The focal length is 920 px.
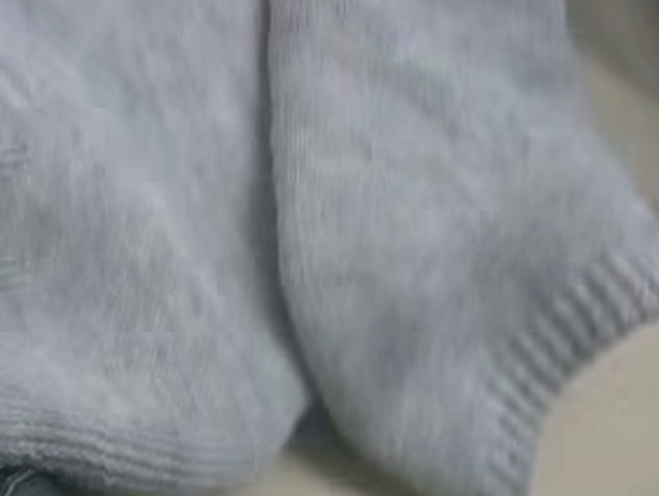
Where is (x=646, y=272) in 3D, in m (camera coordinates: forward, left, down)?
(0.158, -0.054, 0.004)

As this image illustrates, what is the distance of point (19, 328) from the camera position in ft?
0.291

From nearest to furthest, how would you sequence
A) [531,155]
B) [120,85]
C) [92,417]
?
[92,417] → [120,85] → [531,155]

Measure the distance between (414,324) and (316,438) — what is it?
0.025 meters

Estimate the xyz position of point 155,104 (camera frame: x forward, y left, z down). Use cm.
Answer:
(12.0, 2.2, -1.8)

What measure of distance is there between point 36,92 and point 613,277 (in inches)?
3.94

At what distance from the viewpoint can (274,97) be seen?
0.454ft

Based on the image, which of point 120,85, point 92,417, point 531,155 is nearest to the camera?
point 92,417

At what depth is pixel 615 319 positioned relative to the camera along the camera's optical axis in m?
0.155

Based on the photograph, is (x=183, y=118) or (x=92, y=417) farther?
(x=183, y=118)

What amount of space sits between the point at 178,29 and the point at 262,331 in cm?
4.3

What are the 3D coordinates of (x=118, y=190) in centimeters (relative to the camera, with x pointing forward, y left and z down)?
(9.9, 2.3, -0.6)

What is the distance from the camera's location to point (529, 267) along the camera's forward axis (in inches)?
6.16

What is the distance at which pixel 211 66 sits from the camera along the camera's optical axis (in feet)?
0.432

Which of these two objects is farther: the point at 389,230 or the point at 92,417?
the point at 389,230

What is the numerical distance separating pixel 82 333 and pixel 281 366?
0.037 metres

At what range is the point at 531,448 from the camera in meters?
0.147

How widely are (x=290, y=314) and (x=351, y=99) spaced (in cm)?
3.9

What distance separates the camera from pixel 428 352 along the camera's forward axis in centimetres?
14.0

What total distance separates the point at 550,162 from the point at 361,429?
64mm

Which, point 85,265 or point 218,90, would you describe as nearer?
point 85,265

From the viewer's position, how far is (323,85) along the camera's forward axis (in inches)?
5.65

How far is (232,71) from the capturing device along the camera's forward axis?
0.444 ft
